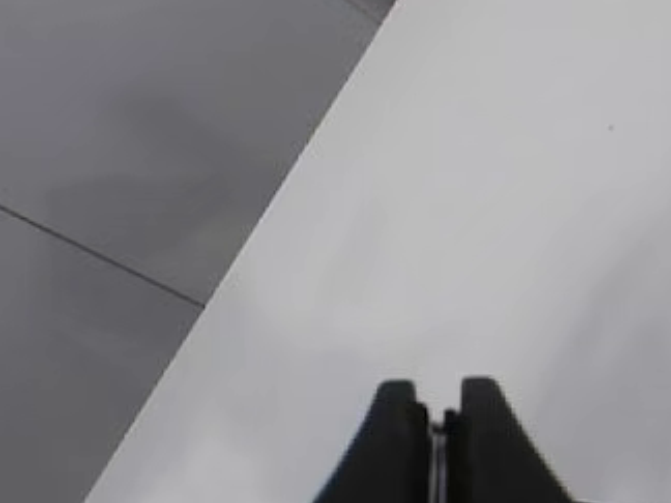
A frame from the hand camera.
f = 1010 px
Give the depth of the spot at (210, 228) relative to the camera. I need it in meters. 1.293 m.
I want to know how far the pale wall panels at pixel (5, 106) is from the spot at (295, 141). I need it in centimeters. 32.7 cm.
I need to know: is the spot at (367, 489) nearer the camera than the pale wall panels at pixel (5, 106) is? Yes.
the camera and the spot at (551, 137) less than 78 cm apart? Yes.
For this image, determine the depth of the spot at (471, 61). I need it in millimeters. 673 mm.
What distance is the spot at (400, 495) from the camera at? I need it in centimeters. 9.1 cm.
